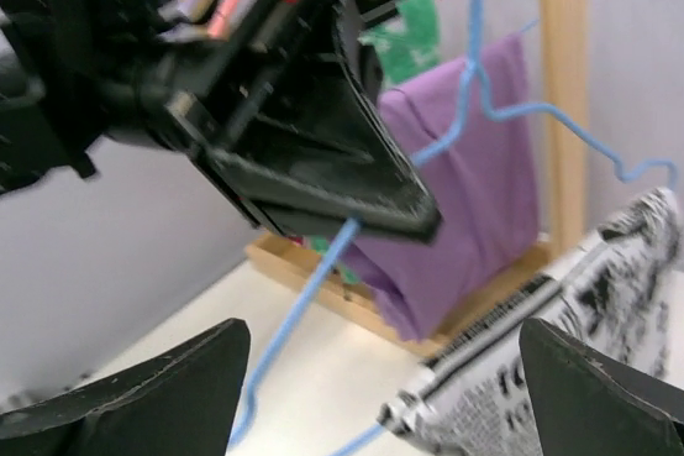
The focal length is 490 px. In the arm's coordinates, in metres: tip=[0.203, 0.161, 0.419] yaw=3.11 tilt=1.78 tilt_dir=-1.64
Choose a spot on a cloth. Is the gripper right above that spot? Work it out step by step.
Cloth: at (464, 413)
Spot straight below the gripper: below the image
Gap right in the image ~ 0.019 m
Gap up in the image ~ 0.043 m
Image right, in the arm's axes = (cos(yaw), sin(yaw)) = (cos(3.11), sin(3.11)) = (-1.000, 0.032)
Image up, in the arm's axes = (-sin(yaw), cos(yaw)) = (-0.032, -1.000)
Move = gap right * image right + gap up * image up = 0.019 * (-1.000, 0.032) + 0.043 * (-0.032, -1.000) = (-0.020, -0.042) m
Goal = tip + move = (0.203, 0.161) + (-0.020, -0.042) = (0.183, 0.119) m
Distance to move = sqrt((-0.020)**2 + (-0.042)**2) = 0.047 m
Lined up (within 0.02 m)? 0.047 >= 0.02, so no
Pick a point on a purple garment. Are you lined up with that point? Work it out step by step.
Purple garment: at (482, 182)
Spot straight below the gripper: below the image
Gap right in the image ~ 0.068 m
Gap up in the image ~ 0.349 m
Image right, in the arm's axes = (cos(yaw), sin(yaw)) = (cos(3.11), sin(3.11)) = (-1.000, 0.032)
Image up, in the arm's axes = (-sin(yaw), cos(yaw)) = (-0.032, -1.000)
Move = gap right * image right + gap up * image up = 0.068 * (-1.000, 0.032) + 0.349 * (-0.032, -1.000) = (-0.079, -0.347) m
Goal = tip + move = (0.203, 0.161) + (-0.079, -0.347) = (0.124, -0.186) m
Distance to move = sqrt((-0.079)**2 + (-0.347)**2) = 0.356 m
Lined up (within 0.02 m)? 0.356 >= 0.02, so no
